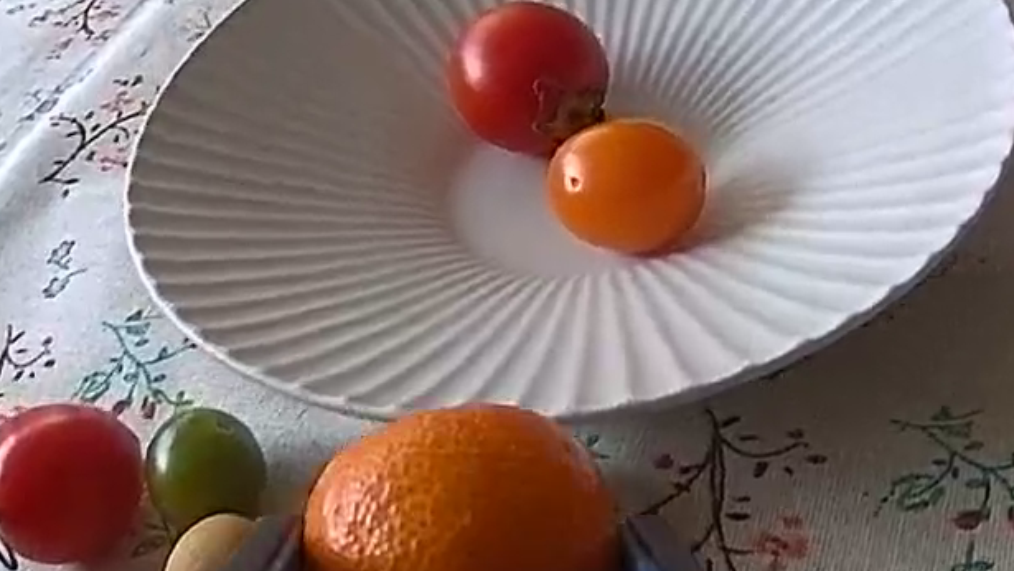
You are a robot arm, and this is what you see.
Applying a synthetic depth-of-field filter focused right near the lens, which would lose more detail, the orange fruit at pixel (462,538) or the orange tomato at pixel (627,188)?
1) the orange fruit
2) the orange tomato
2
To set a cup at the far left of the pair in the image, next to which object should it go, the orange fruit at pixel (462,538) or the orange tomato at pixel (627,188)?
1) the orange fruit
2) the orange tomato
1
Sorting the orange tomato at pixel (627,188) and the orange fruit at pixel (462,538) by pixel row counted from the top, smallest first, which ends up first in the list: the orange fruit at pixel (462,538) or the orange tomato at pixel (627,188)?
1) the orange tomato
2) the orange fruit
1
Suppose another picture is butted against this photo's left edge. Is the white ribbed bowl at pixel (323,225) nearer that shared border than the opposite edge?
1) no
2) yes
2
